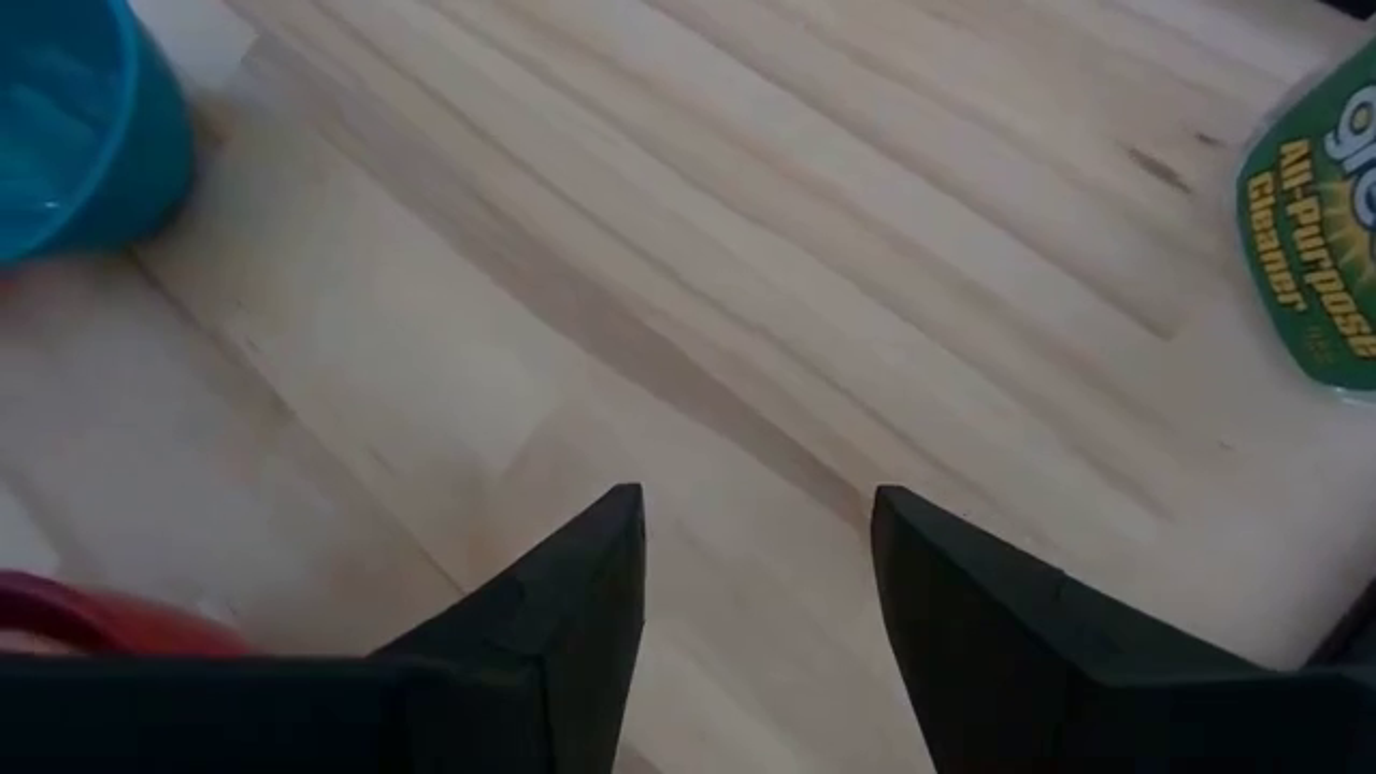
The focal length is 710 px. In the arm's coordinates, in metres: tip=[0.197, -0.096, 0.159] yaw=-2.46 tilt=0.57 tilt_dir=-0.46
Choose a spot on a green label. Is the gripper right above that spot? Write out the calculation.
Green label: pixel (1306, 181)
Spot straight below the gripper: (831, 504)
Gap right in the image ≈ 0.144 m
Gap up in the image ≈ 0.095 m
Image right, in the arm's axes = (cos(yaw), sin(yaw)) = (cos(-2.46), sin(-2.46)) = (-0.777, -0.630)
Image up, in the arm's axes = (-sin(yaw), cos(yaw)) = (0.630, -0.777)
Move = gap right × image right + gap up × image up = 0.144 × (-0.777, -0.630) + 0.095 × (0.630, -0.777) = (-0.052, -0.165) m
Target = tip + move = (0.197, -0.096) + (-0.052, -0.165) = (0.145, -0.261) m
Length of the move = √((-0.052)² + (-0.165)²) = 0.173 m
Lined up (within 0.02 m)? 0.173 ≥ 0.02, so no
